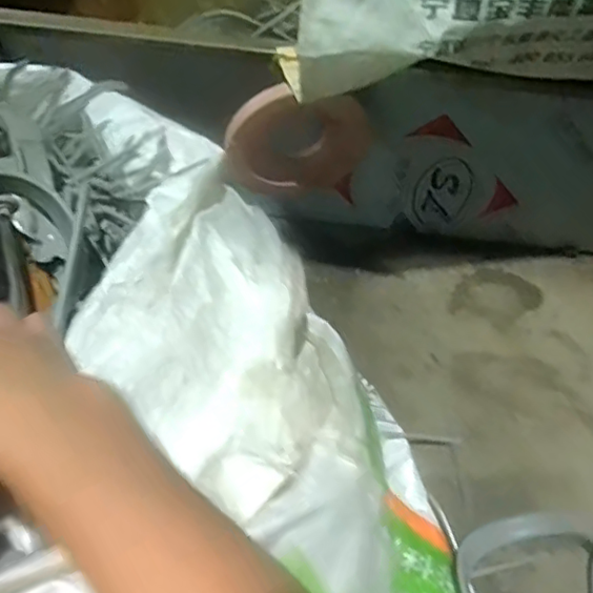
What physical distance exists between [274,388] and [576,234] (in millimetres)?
546

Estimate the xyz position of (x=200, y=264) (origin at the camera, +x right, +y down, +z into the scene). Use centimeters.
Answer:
(-7.7, -2.6, 50.4)

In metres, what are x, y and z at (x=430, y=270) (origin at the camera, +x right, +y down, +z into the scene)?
(0.174, -0.033, 0.813)

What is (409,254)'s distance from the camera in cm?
82.0

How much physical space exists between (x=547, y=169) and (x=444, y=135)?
0.128m

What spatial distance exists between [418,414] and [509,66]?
1.204ft

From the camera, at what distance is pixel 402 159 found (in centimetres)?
73.4

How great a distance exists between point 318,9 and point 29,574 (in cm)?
43.6

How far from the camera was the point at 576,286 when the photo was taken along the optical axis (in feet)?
2.647

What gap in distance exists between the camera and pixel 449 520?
64.2cm

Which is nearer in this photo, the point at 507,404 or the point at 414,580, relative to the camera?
the point at 414,580

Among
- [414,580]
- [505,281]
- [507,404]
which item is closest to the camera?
[414,580]

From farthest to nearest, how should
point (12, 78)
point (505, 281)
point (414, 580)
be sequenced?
point (505, 281) → point (12, 78) → point (414, 580)

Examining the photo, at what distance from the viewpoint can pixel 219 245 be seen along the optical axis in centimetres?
52.5

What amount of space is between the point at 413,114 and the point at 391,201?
5.54 inches

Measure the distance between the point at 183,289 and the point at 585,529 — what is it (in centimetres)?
45.9

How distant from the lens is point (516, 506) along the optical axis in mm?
659

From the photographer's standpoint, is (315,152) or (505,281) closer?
(315,152)

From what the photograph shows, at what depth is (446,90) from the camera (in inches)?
25.72

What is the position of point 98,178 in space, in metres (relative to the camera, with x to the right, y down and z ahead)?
(-0.173, -0.103, 0.549)

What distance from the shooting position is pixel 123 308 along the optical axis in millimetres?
474

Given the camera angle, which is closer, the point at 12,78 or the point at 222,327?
the point at 222,327

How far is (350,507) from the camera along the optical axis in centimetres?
36.7
